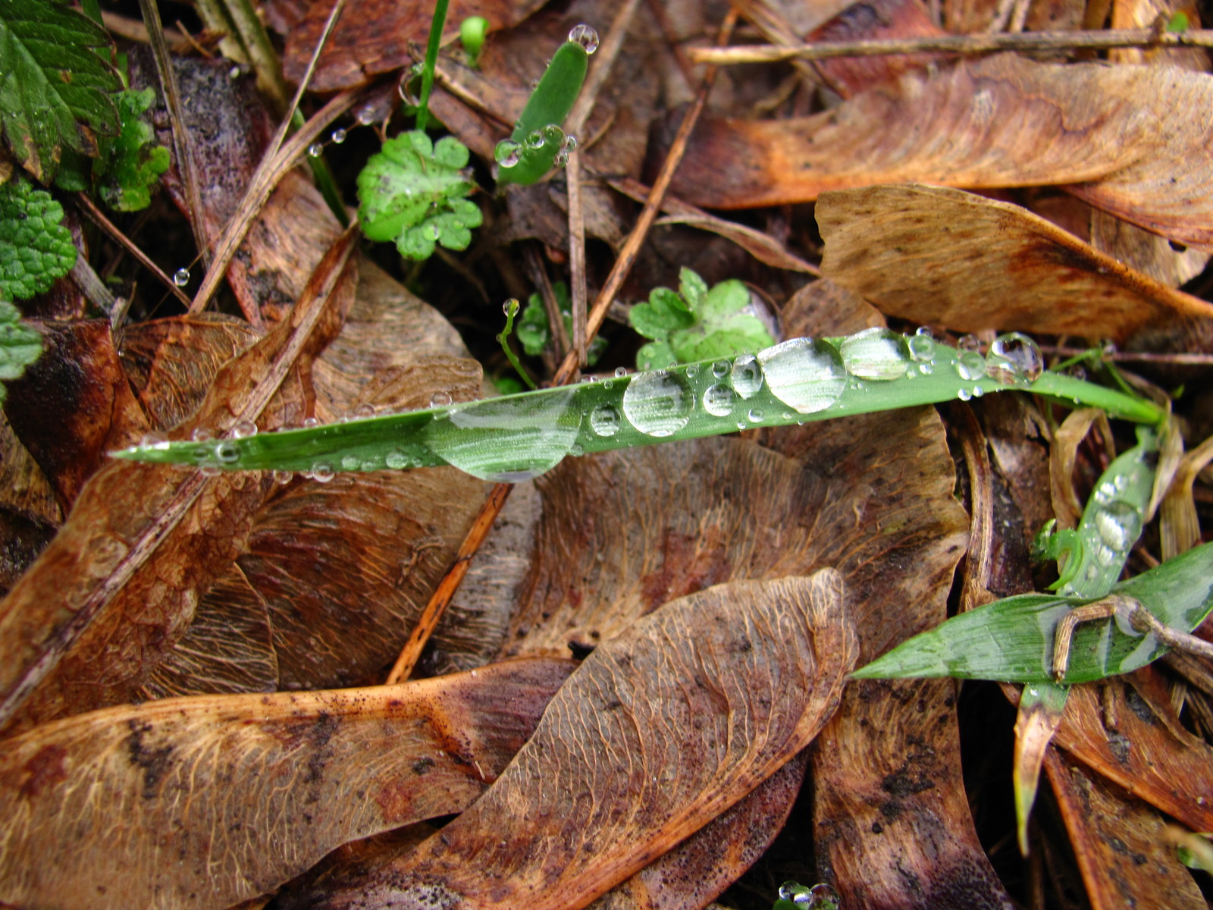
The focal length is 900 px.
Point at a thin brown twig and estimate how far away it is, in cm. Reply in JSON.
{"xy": [561, 379], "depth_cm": 6.0}
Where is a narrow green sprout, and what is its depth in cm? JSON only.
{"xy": [654, 409], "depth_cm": 5.1}
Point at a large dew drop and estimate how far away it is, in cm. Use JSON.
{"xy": [507, 436], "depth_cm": 5.0}
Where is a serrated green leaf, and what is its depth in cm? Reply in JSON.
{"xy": [418, 196], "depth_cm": 6.1}
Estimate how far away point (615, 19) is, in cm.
7.4
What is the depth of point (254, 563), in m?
0.05
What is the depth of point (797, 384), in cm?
5.3
